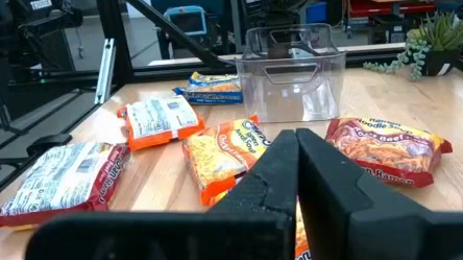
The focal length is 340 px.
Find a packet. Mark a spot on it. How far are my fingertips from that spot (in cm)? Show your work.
Where the fingertips would meet: at (293, 142), depth: about 10.9 cm
Packet: at (396, 150), depth: about 35.6 cm
Ahead = object depth - fingertip depth = 35.6 - 10.9 = 24.7 cm
Right of the fingertips: about 13.3 cm
Down from the fingertips: about 5.2 cm
Total distance = sqrt(ahead^2 + right^2 + down^2) = sqrt(24.7^2 + 13.3^2 + 5.2^2) = 28.5 cm
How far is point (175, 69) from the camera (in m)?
0.799
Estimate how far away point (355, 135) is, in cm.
39.5
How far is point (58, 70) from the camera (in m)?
0.841
